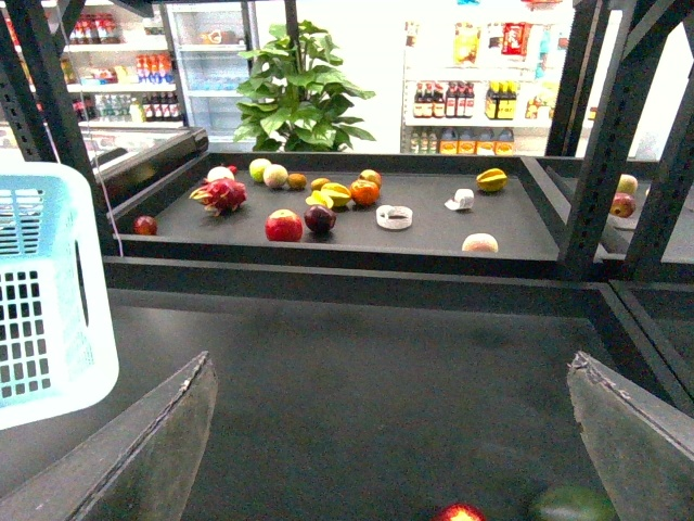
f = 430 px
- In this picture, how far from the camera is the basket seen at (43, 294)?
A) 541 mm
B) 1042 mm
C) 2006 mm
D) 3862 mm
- A
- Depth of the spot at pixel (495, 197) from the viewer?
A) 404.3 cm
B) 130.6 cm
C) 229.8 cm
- B
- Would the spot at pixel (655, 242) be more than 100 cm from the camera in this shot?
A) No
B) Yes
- A
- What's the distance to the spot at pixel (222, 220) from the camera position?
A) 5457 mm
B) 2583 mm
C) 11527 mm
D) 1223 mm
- D
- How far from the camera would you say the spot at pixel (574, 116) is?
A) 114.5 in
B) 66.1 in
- B
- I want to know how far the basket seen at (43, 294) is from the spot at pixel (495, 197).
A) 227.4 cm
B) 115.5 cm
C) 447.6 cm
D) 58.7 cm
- B
